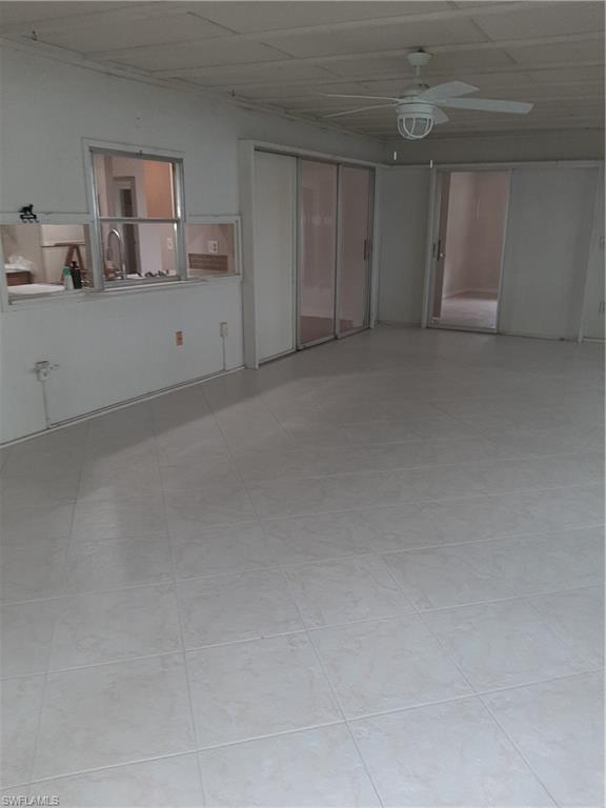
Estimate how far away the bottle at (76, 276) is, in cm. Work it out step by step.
Opposite edges: (73, 260), (78, 289)
True size ≈ 20.8 cm
Size in pixels = √((78 − 73)² + (289 − 260)²) = 29 px
Focal length ≈ 610 px
Distance from the camera = focal length × true size / size in pixels = 610 × 20.8 / 29 = 437.5 cm
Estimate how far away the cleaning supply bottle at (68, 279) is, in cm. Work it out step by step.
Opposite edges: (65, 266), (69, 290)
True size ≈ 17.1 cm
Size in pixels = √((69 − 65)² + (290 − 266)²) = 24 px
Distance from the camera = focal length × true size / size in pixels = 610 × 17.1 / 24 = 434.6 cm
